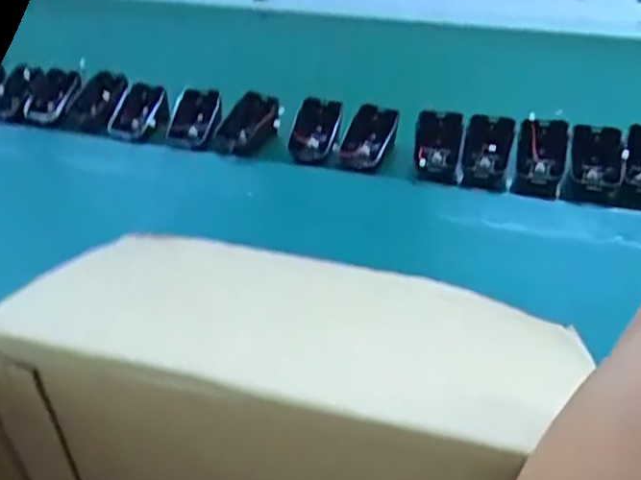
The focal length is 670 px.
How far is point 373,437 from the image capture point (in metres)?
0.333

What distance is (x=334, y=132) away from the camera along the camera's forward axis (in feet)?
2.241

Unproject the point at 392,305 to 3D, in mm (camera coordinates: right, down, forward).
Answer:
(52, 47, 483)

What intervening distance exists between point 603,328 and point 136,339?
41.8 centimetres

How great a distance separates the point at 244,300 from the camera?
508 mm

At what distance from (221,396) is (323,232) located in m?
0.429

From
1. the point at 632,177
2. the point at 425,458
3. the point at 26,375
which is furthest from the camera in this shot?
the point at 632,177

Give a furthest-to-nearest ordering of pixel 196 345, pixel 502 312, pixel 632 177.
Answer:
pixel 632 177 → pixel 196 345 → pixel 502 312

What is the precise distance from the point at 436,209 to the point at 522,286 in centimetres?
11.2

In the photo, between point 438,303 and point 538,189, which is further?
point 538,189

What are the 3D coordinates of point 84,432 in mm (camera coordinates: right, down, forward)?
(-141, 115, 401)

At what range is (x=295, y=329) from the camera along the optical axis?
1.659 ft

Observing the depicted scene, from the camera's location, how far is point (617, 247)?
556mm

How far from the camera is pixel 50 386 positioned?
1.235 ft

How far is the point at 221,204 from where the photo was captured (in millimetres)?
755

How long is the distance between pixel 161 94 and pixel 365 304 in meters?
0.376

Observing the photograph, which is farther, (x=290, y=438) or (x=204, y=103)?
(x=204, y=103)

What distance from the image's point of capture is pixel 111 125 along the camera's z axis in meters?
0.726

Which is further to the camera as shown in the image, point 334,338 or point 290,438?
point 334,338

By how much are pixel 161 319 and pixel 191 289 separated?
3.7 cm

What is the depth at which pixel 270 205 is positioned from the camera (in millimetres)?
754

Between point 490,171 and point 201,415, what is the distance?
0.373m

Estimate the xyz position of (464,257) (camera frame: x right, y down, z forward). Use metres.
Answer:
(0.141, 0.017, 0.660)
